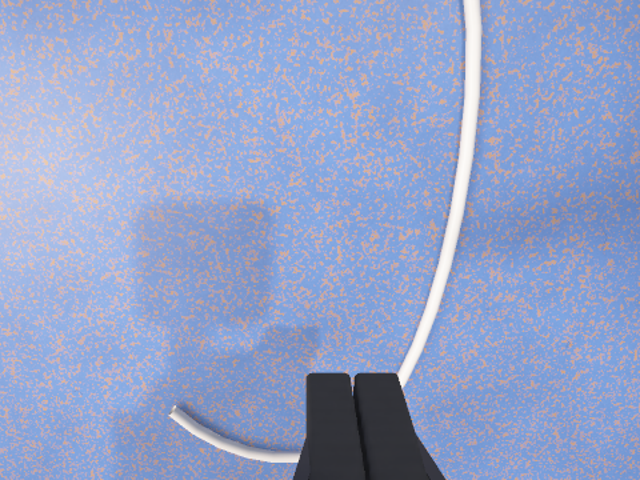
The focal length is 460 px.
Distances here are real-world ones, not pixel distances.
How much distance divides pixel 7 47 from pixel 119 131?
0.040 meters

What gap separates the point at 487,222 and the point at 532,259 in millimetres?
23

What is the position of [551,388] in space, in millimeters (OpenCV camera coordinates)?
(91, 59, 183)

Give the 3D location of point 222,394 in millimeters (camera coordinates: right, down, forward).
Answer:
(-40, 62, 183)

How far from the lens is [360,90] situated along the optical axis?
0.474 ft

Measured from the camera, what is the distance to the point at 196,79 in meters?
0.143

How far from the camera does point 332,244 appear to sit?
0.531ft

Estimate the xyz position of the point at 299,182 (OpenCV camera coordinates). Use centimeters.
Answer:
(-0.7, -2.0, 15.4)

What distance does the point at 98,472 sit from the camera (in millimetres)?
196

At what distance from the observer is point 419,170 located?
0.503 feet

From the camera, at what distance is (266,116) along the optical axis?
0.147m

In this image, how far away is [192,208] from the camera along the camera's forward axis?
0.157 metres

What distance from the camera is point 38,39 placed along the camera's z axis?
13.8cm

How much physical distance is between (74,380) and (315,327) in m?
0.100

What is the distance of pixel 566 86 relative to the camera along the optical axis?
0.145m
